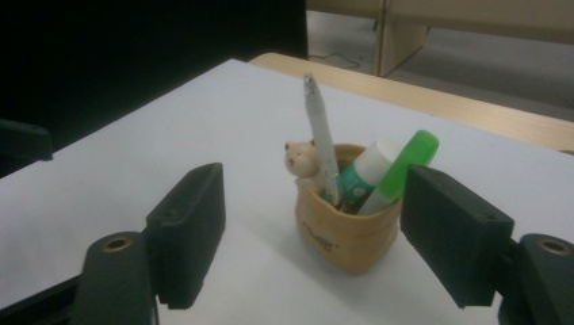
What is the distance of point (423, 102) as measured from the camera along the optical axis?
432mm

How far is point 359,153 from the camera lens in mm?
234

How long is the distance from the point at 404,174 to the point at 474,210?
0.304 ft

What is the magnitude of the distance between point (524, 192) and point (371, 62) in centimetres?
178.2

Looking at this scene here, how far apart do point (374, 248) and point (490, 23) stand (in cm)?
152.0

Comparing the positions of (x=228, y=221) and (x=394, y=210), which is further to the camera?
(x=228, y=221)

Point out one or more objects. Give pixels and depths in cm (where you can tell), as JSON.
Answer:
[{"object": "pen", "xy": [322, 145], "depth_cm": 18.6}, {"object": "teal label", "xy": [355, 183], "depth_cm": 21.1}, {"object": "green marker", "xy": [401, 169]}]

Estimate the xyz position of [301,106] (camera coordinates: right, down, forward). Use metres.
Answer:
(0.021, -0.082, 0.428)

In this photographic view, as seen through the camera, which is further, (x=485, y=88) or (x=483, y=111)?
(x=485, y=88)

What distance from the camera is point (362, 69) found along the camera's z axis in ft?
6.069

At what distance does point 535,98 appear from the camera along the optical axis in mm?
1457

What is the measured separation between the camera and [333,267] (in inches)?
9.54

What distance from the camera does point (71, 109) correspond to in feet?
2.130

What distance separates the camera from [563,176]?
0.920 feet

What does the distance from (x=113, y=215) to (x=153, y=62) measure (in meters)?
0.581

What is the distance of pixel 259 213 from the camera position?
11.52 inches

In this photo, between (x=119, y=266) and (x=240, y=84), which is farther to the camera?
(x=240, y=84)

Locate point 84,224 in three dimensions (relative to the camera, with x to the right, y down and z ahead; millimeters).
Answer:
(-213, 65, 309)
